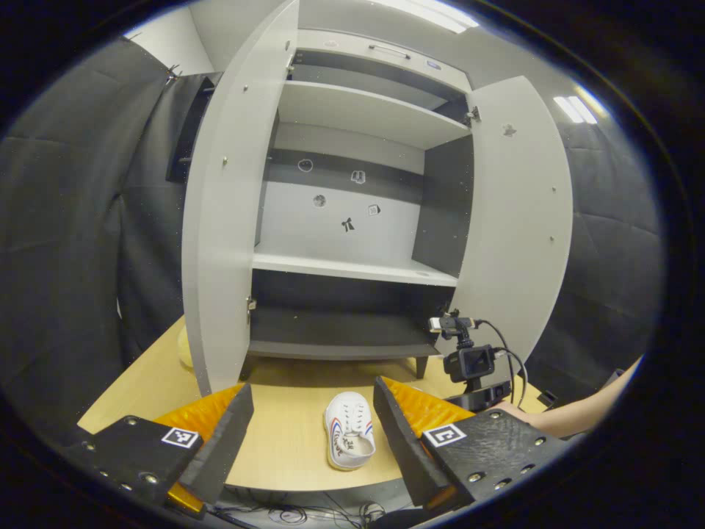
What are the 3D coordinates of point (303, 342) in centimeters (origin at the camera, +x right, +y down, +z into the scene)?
(-10.7, 20.4, 50.5)

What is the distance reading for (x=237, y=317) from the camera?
298 millimetres

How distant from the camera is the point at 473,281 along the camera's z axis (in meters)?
0.491

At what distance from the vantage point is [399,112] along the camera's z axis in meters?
0.463

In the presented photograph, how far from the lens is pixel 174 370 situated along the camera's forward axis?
0.389 metres

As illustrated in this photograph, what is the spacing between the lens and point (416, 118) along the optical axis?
481 millimetres

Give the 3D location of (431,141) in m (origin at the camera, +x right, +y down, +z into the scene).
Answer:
(0.262, -0.417, 0.599)

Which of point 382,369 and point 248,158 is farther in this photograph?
point 382,369

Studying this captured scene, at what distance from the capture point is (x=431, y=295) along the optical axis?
2.068 ft

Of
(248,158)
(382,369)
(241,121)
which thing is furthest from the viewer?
(382,369)

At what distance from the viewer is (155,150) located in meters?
0.457

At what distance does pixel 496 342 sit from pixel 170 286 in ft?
2.892

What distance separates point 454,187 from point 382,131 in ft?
0.914

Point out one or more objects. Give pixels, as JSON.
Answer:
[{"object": "shoe cabinet", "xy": [349, 264]}]

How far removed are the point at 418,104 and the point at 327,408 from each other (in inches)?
39.68

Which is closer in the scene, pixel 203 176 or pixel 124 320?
pixel 203 176

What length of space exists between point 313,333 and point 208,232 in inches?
17.86

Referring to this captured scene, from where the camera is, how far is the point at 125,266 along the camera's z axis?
0.495 m
